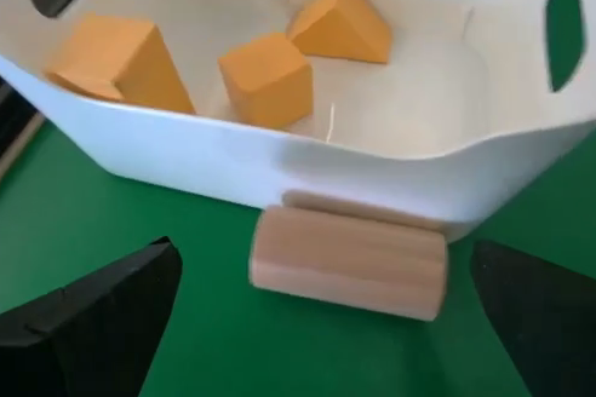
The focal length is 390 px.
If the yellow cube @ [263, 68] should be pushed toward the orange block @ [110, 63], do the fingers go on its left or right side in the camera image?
Right.
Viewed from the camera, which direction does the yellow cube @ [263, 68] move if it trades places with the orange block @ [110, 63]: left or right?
Left.
